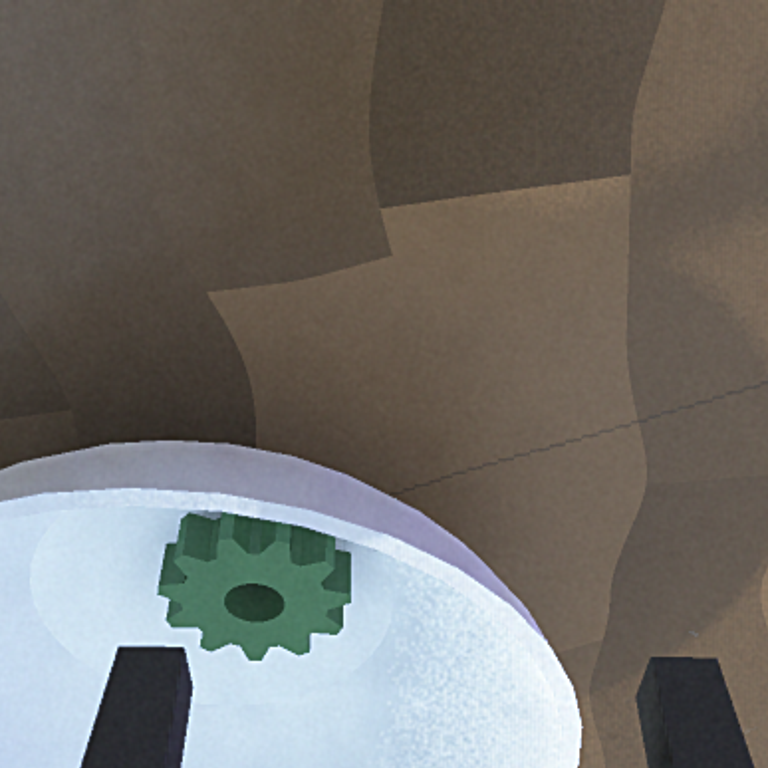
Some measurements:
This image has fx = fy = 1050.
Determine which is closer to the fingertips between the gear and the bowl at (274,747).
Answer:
Should be the gear.
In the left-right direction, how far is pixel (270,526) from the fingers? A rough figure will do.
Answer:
About 0.02 m to the left, I think.
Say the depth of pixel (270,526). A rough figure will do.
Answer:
It's roughly 0.17 m from the lens.
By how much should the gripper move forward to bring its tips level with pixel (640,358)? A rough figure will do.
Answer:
Roughly 0.05 m.
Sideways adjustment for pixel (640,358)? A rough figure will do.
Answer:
0.03 m to the right, roughly.
